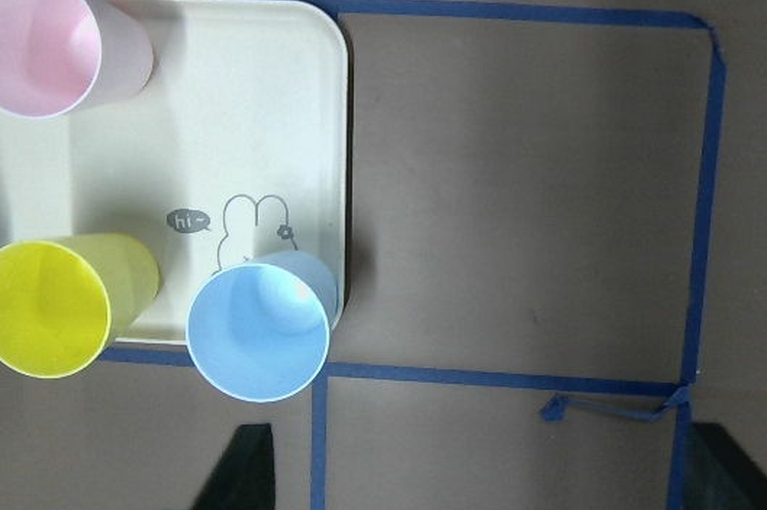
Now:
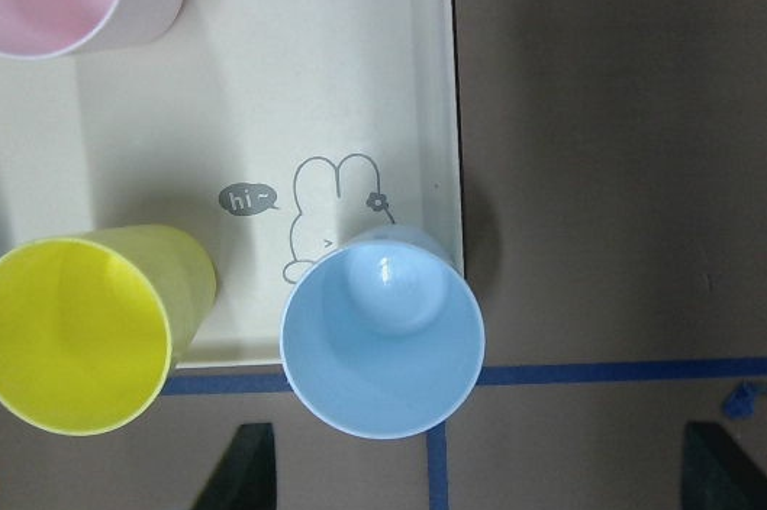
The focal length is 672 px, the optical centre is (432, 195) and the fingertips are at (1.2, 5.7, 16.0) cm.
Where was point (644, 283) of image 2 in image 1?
[485, 312]
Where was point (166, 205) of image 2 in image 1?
[127, 219]
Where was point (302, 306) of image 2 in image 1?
[209, 304]
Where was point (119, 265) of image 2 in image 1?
[81, 264]
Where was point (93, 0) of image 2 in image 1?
[84, 70]
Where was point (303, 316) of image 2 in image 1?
[210, 312]
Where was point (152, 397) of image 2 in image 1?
[94, 356]
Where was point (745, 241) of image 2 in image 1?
[565, 288]
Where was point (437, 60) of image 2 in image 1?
[334, 133]
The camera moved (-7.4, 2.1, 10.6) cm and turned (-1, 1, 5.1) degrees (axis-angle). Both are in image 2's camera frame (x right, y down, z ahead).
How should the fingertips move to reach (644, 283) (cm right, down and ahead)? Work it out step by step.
Same point in image 1: (485, 312)
Lens distortion: small
Without the rotation = (485, 312) rotated by (1, -1, -5.1) degrees = (483, 295)
Disparity in x = 483 - 644 = -161 px
Pixels from centre = 483 - 432 = 51 px
Depth = (focal length * move right - pixels from centre * move ahead) / disparity = (672 * (-7.4) - 51 * 10.6) / (-161) = (-4972.8 - 540.6) / (-161) = -5513.4 / (-161) = 34.2 cm
Right of the camera = (x - centre x) * depth / focal length = (644 - 432) * 34.2 / 672 = 10.8 cm
Down from the camera = (y - centre y) * depth / focal length = (283 - 195) * 34.2 / 672 = 4.5 cm
Offset = (right, down, depth) - fingertips = (10.8, 4.5, 34.2) - (1.2, 5.7, 16.0) = (9.6, -1.2, 18.2) cm
If I closed now, would that point be between the fingertips? no
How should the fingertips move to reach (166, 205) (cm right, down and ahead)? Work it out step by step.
Same point in image 1: (127, 219)
Lens distortion: small
Without the rotation = (127, 219) rotated by (1, -1, -5.1) degrees = (116, 235)
Disparity in x = 116 - 166 = -50 px
Pixels from centre = 116 - 432 = -316 px
Depth = (focal length * move right - pixels from centre * move ahead) / disparity = (672 * (-7.4) - (-316) * 10.6) / (-50) = (-4972.8 - (-3349.6)) / (-50) = -1623.2 / (-50) = 32.5 cm
Right of the camera = (x - centre x) * depth / focal length = (166 - 432) * 32.5 / 672 = -12.9 cm
Down from the camera = (y - centre y) * depth / focal length = (205 - 195) * 32.5 / 672 = 0.5 cm
Offset = (right, down, depth) - fingertips = (-12.9, 0.5, 32.5) - (1.2, 5.7, 16.0) = (-14.1, -5.2, 16.5) cm
If I closed now, would that point be between the fingertips? no
